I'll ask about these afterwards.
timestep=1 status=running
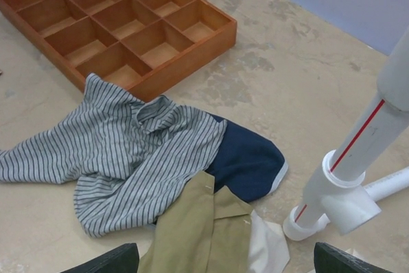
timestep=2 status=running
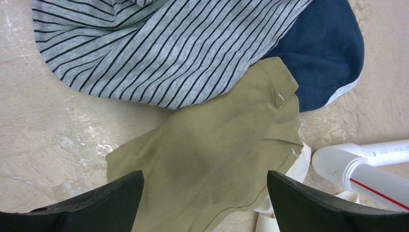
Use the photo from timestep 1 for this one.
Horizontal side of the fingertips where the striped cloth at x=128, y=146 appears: left
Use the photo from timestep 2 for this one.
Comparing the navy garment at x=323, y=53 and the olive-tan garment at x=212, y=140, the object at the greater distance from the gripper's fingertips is the navy garment.
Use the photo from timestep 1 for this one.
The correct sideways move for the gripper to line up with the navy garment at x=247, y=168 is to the right.
